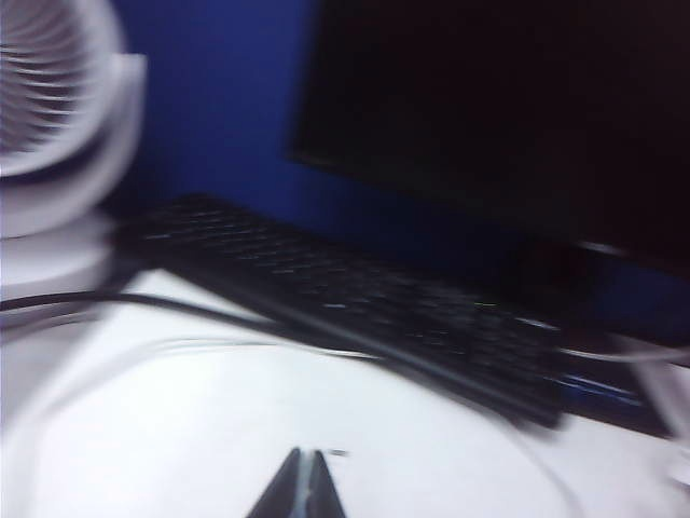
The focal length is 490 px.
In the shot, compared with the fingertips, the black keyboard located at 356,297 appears higher.
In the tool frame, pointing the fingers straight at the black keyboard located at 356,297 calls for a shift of 0.8cm right and 17.8cm down.
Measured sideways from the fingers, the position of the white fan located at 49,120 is 22.7cm left.
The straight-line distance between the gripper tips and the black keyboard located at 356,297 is 37.2cm.
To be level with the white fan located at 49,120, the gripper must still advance 31.4cm.
